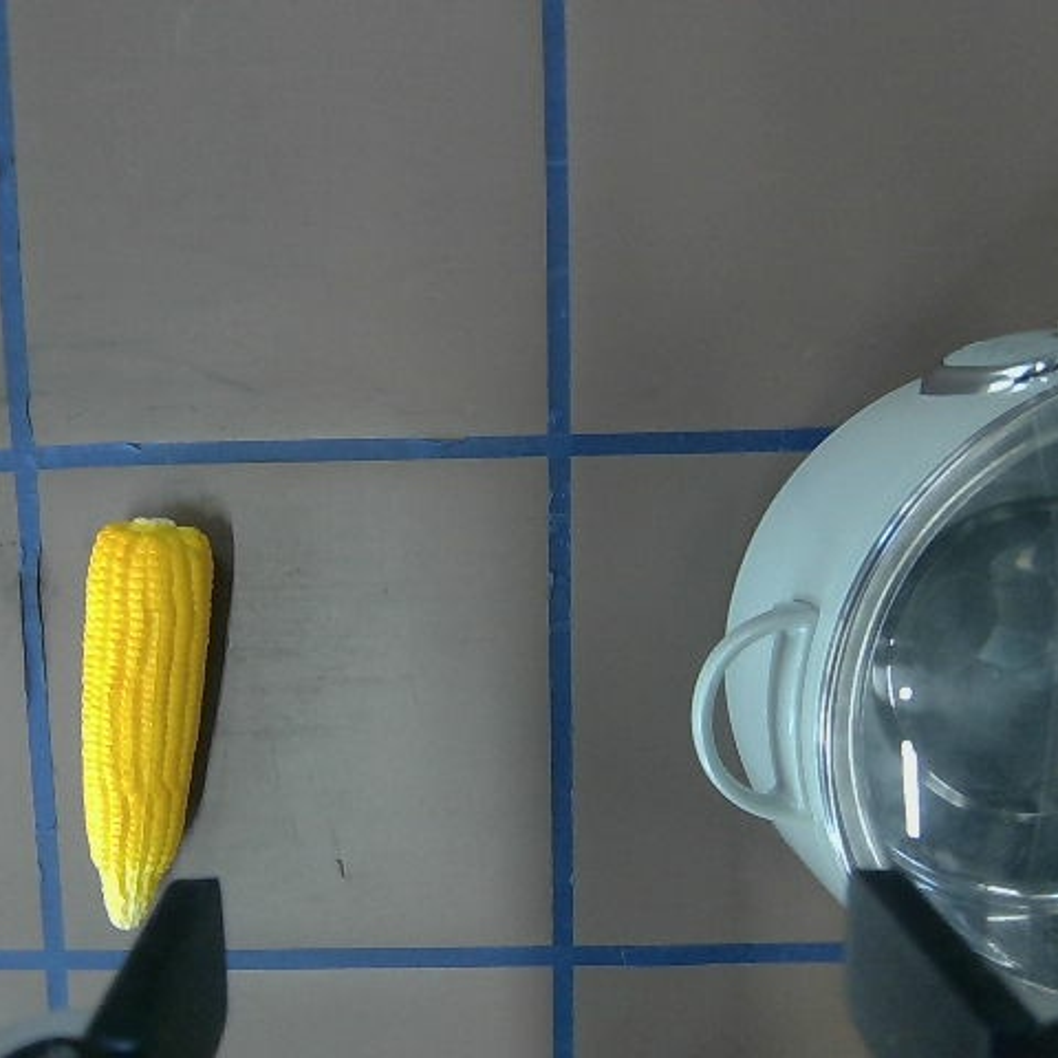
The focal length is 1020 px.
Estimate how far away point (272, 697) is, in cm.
47.0
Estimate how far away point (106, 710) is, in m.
0.43
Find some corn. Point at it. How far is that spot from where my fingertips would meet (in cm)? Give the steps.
Where the fingertips would meet: pixel (525, 898), depth ≈ 16.0 cm
Corn: pixel (148, 567), depth ≈ 42.0 cm
Ahead = object depth - fingertip depth = 42.0 - 16.0 = 26.0 cm
Right of the fingertips ≈ -13.6 cm
Down from the fingertips ≈ -4.2 cm
Distance = √(ahead² + right² + down²) = √(26.0² + (-13.6)² + (-4.2)²) = 29.6 cm
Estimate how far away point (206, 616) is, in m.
0.44
